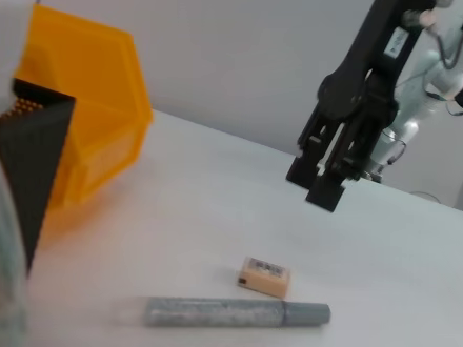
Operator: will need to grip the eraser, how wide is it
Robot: approx. 20mm
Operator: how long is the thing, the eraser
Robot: approx. 32mm
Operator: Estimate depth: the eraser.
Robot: approx. 410mm
